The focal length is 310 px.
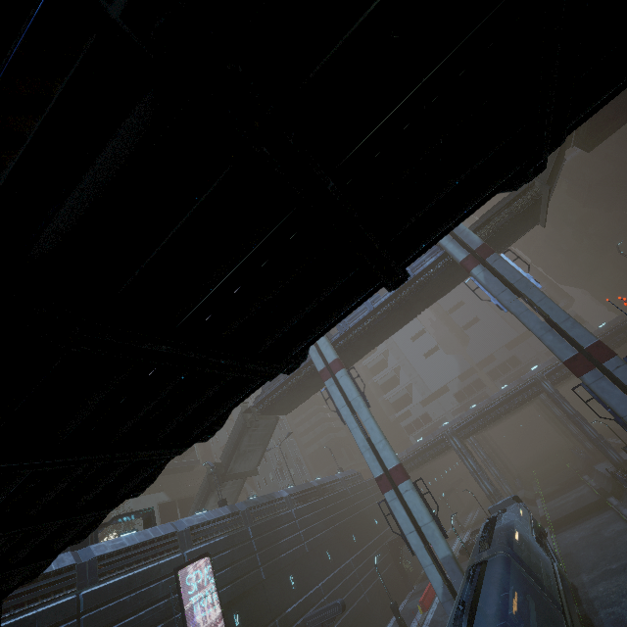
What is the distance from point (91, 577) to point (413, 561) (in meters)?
39.1

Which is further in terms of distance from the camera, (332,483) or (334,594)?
(332,483)

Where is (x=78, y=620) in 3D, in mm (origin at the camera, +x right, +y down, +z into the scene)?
(-11238, 14711, 15016)

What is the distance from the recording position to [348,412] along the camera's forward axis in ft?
79.9

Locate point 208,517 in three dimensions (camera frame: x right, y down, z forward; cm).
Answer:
(-798, 1548, 2377)

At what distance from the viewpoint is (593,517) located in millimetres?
30203

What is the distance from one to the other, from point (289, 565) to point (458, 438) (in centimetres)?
2875

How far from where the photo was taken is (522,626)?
10672mm

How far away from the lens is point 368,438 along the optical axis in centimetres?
2292

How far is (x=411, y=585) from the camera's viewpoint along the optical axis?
35.5m

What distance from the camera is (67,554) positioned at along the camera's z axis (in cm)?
1680

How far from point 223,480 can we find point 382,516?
23940mm

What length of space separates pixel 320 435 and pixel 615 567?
62.6 metres

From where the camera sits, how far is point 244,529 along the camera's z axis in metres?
24.7

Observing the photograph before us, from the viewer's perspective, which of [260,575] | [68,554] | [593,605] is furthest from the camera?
[260,575]

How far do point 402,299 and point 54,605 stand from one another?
27.1 metres

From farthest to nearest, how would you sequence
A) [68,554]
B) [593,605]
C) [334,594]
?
[334,594], [593,605], [68,554]

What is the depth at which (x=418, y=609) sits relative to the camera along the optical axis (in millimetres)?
29078

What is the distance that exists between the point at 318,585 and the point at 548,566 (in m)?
18.0

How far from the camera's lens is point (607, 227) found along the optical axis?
53.2 m

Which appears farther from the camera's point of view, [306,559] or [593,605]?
[306,559]

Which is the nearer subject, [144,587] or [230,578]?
[144,587]

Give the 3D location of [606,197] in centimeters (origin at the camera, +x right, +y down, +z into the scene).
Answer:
(4393, -1738, 4694)
